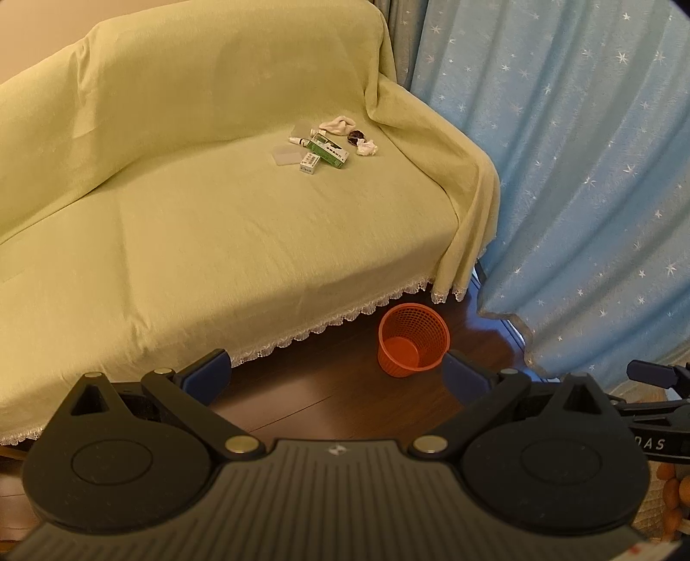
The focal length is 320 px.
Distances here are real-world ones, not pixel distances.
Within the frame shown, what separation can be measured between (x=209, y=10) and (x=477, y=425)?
95.6 cm

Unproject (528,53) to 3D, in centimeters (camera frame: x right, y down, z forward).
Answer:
(46.7, -54.9, 56.5)

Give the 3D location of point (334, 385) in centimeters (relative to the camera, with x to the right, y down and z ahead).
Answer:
(-1.9, 34.0, 97.0)

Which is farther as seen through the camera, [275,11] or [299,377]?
[299,377]

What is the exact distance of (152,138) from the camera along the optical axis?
2.479ft

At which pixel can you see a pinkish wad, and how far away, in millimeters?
[339, 125], 929 millimeters

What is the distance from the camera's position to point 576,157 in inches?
24.14

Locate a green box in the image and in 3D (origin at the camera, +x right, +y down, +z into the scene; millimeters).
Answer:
[330,150], at (-26, -341, 846)

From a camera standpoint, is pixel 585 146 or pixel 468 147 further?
pixel 468 147

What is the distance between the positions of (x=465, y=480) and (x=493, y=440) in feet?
0.045

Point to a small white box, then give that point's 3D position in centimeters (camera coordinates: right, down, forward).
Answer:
(309,163), at (-8.1, -30.3, 84.5)

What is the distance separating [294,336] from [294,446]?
2.700 feet

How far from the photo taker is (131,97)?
24.66 inches

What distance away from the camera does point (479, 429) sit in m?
0.065

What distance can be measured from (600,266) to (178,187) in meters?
1.151

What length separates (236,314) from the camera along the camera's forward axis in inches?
26.24

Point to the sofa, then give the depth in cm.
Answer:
(194, 225), 72.2 cm

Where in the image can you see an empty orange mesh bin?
(412, 340)

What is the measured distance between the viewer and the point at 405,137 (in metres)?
0.940

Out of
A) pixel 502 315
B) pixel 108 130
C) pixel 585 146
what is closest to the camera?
pixel 585 146

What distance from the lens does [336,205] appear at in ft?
2.619

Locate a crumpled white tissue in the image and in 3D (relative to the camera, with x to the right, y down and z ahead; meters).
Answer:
(367, 148), at (0.079, -0.371, 0.902)

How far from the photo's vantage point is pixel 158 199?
75.7cm
